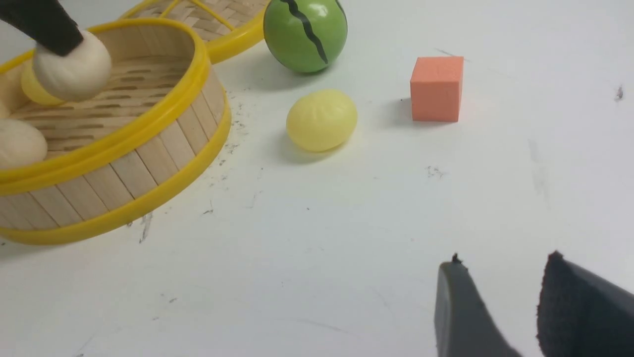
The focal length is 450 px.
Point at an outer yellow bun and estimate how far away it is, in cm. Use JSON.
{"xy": [322, 114], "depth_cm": 31.0}
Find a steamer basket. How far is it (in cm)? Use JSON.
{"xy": [135, 139], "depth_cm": 29.6}
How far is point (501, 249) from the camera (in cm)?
24.2
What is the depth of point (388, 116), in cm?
34.5
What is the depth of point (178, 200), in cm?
33.3
